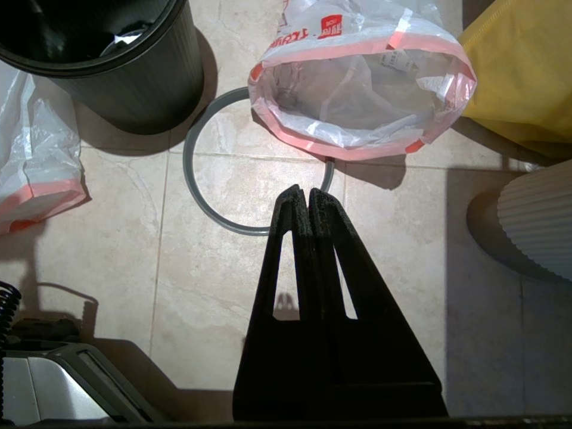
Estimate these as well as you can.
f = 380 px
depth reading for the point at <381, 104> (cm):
52.6
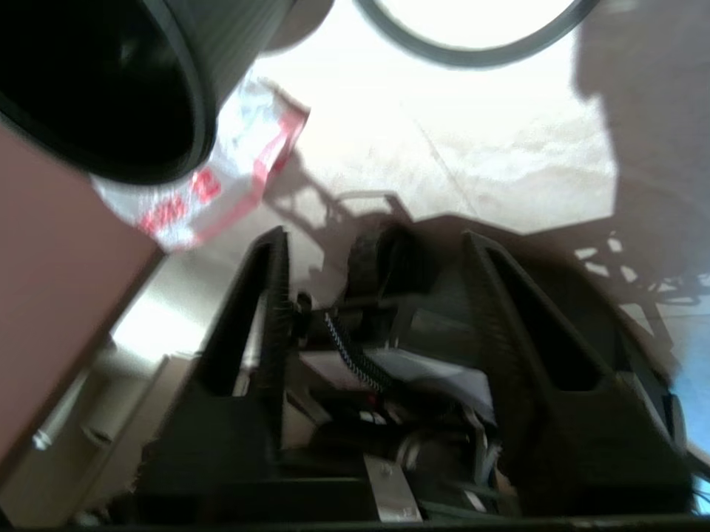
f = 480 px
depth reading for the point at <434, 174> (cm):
65.5
